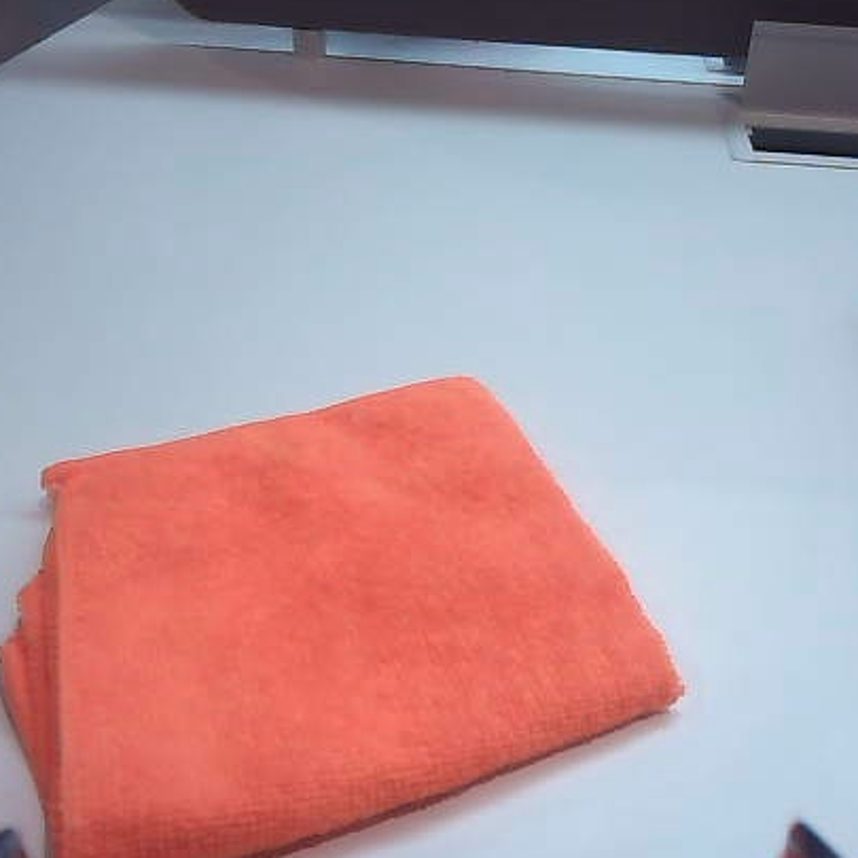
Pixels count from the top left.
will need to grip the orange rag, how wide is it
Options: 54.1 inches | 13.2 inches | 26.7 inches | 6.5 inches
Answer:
6.5 inches
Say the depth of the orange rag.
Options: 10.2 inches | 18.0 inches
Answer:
10.2 inches
